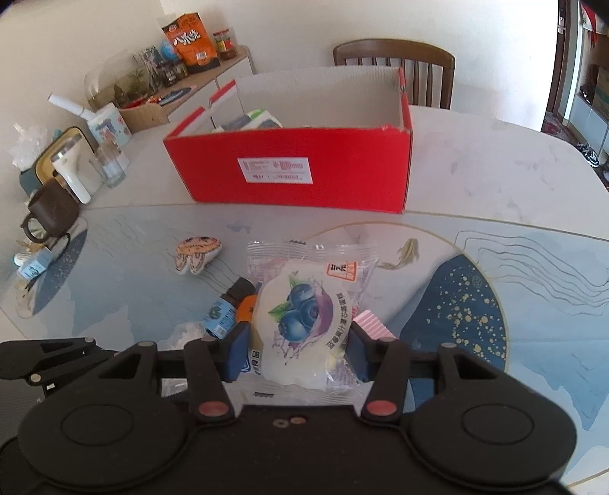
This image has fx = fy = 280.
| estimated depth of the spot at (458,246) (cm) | 26.8 |
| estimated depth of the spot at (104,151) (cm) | 47.7 |
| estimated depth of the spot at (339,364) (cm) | 12.0 |
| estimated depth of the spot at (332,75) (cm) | 38.3 |
